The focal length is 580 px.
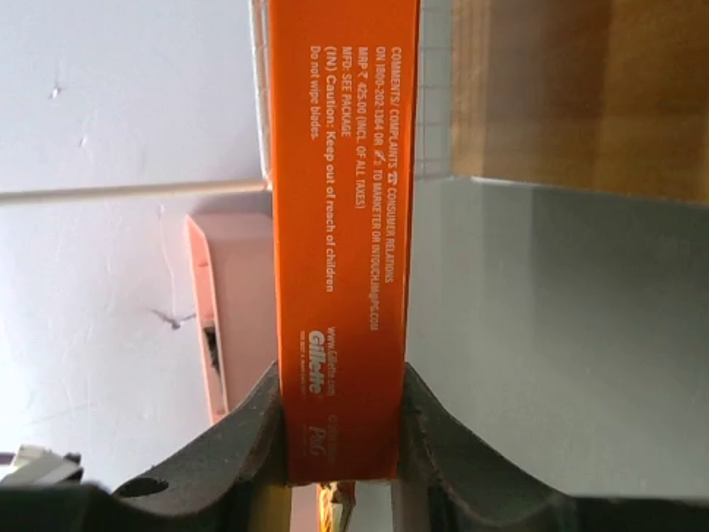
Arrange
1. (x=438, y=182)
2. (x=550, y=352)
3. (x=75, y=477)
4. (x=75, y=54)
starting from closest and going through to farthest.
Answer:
(x=550, y=352), (x=438, y=182), (x=75, y=477), (x=75, y=54)

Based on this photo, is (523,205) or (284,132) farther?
(523,205)

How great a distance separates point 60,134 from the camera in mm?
566

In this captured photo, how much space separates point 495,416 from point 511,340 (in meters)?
0.04

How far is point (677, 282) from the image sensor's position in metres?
0.14

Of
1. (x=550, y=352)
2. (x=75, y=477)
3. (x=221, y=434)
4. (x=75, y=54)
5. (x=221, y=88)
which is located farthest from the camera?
(x=221, y=88)

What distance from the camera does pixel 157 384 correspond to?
0.67 m

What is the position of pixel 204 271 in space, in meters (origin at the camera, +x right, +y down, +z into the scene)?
(-0.165, 0.007, 0.633)

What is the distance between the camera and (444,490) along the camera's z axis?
6.3 centimetres

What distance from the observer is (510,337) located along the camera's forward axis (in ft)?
0.70

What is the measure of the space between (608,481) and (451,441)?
0.373 ft

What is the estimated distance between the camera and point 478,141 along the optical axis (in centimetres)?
20.7

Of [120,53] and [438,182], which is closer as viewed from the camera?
[438,182]

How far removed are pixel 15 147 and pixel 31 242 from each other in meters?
0.10

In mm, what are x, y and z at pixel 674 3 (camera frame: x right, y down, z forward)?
(69, -56, 123)

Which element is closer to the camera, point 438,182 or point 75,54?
point 438,182

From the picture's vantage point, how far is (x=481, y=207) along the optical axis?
221 mm

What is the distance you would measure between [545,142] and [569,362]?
7.0 cm

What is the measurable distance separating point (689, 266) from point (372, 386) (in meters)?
0.09

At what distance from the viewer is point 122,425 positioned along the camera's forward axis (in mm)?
665

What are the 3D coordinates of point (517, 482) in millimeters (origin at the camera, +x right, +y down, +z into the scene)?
(20, 26, 68)

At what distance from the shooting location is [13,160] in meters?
0.56

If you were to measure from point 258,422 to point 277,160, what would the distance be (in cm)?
4.3
